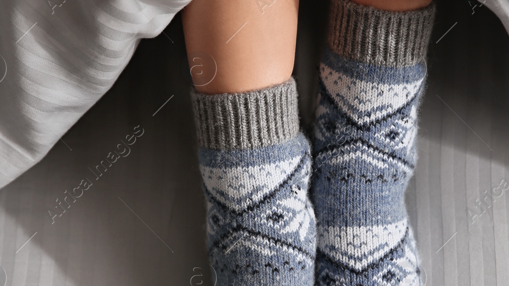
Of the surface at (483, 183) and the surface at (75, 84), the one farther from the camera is the surface at (483, 183).
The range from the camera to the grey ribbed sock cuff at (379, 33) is seventy-two centimetres.
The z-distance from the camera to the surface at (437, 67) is eighty-seven centimetres.
